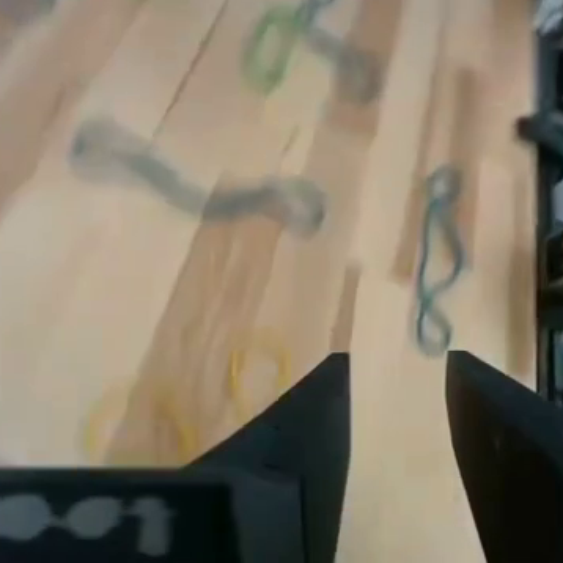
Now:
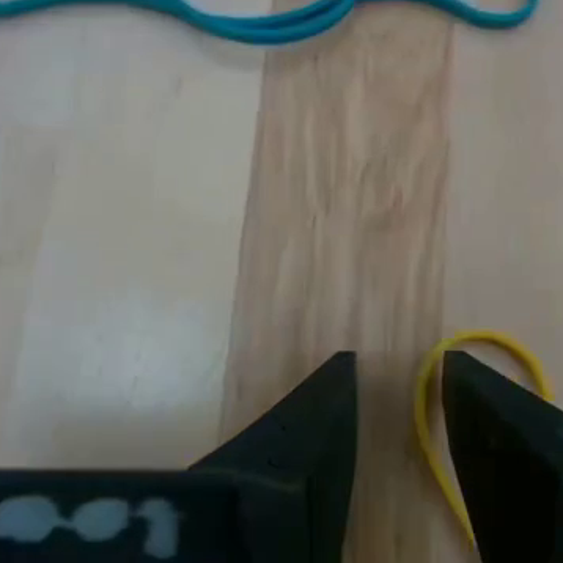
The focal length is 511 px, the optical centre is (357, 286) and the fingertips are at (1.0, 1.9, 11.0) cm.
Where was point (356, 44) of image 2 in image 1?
[238, 231]
